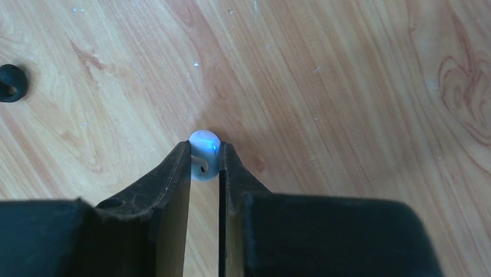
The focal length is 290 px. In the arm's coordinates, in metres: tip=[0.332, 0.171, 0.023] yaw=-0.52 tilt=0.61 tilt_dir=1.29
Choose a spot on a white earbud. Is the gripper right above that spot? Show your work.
White earbud: at (204, 140)
Where the gripper would land: (201, 150)
Gap right in the image ≈ 0.002 m
Gap up in the image ≈ 0.006 m
Image right, in the arm's axes = (cos(yaw), sin(yaw)) = (cos(-0.52), sin(-0.52)) = (0.868, -0.497)
Image up, in the arm's axes = (-sin(yaw), cos(yaw)) = (0.497, 0.868)
Move = gap right × image right + gap up × image up = 0.002 × (0.868, -0.497) + 0.006 × (0.497, 0.868) = (0.005, 0.004) m
Target = tip + move = (0.332, 0.171) + (0.005, 0.004) = (0.337, 0.175) m
Length of the move = √(0.005² + 0.004²) = 0.006 m
Lined up (within 0.02 m)? 0.006 < 0.02, so yes
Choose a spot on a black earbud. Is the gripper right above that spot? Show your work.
Black earbud: at (1, 84)
Where the gripper would land: (201, 150)
Gap right in the image ≈ -0.124 m
Gap up in the image ≈ 0.032 m
Image right, in the arm's axes = (cos(yaw), sin(yaw)) = (cos(-0.52), sin(-0.52)) = (0.868, -0.497)
Image up, in the arm's axes = (-sin(yaw), cos(yaw)) = (0.497, 0.868)
Move = gap right × image right + gap up × image up = -0.124 × (0.868, -0.497) + 0.032 × (0.497, 0.868) = (-0.092, 0.089) m
Target = tip + move = (0.332, 0.171) + (-0.092, 0.089) = (0.240, 0.260) m
Length of the move = √((-0.092)² + 0.089²) = 0.128 m
Lined up (within 0.02 m)? 0.128 ≥ 0.02, so no
